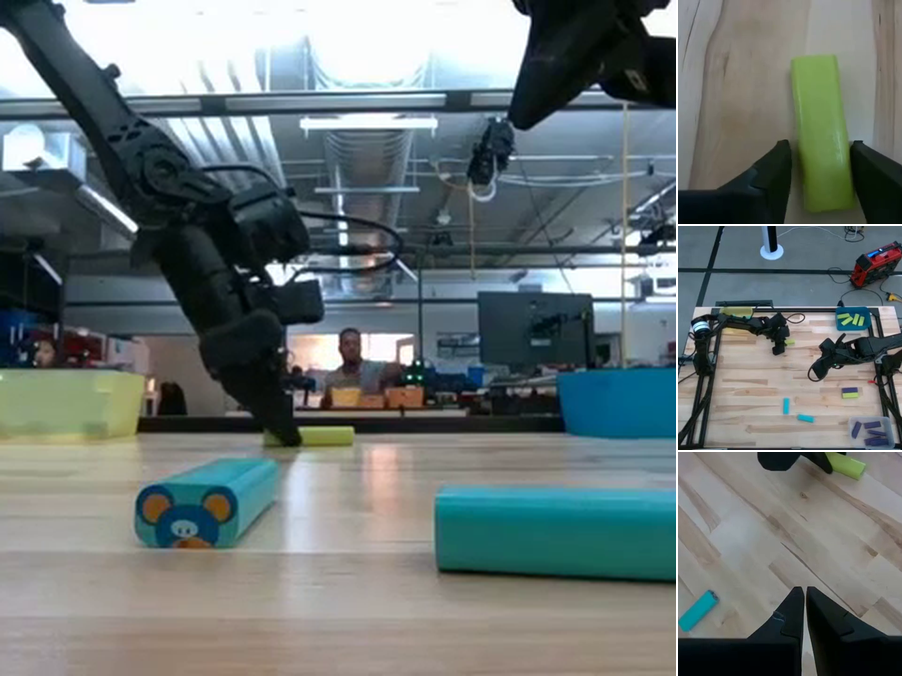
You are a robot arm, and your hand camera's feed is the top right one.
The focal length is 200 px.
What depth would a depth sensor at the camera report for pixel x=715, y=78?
0.099 m
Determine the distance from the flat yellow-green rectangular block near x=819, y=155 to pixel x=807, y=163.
0.006 m
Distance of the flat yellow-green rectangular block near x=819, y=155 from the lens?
0.087 m
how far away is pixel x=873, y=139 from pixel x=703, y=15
0.104 m
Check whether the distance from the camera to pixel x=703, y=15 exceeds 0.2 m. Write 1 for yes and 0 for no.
0
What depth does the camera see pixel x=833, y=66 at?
0.093 m
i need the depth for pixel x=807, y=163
0.087 m
